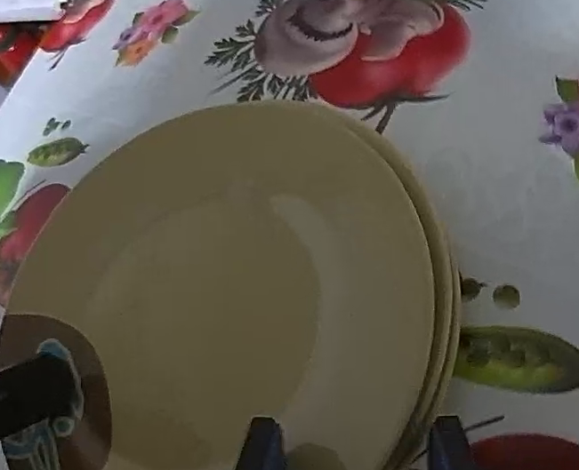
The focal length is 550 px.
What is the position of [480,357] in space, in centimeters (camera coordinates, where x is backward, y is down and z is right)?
(-14.0, 3.3, 5.2)

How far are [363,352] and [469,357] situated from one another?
0.034 m

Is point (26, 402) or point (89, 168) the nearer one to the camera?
point (26, 402)

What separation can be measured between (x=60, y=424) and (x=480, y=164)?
0.156 meters

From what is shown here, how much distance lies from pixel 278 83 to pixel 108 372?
131 millimetres

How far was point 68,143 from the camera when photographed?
0.273 m

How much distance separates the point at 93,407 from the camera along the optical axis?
156 mm

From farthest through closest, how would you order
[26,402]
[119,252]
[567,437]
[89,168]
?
[89,168] → [119,252] → [26,402] → [567,437]

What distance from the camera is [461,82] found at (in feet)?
0.602

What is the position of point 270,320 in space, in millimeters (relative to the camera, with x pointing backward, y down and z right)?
(-147, 23, -5)

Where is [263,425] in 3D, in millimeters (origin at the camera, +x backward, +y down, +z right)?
(-110, 40, -6)

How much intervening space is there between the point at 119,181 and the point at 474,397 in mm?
131

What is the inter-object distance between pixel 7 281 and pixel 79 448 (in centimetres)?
13.3

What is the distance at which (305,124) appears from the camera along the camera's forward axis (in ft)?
0.518

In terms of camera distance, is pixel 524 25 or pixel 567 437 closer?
pixel 567 437

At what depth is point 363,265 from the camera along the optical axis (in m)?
0.137

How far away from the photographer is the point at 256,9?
9.98 inches

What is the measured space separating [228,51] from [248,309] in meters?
0.145

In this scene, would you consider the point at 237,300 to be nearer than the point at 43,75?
Yes

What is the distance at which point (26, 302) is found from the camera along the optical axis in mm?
172

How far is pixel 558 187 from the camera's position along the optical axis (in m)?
0.151

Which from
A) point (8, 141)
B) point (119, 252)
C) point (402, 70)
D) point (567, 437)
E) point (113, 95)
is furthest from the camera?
point (8, 141)

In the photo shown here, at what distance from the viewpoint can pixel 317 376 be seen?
13.3cm
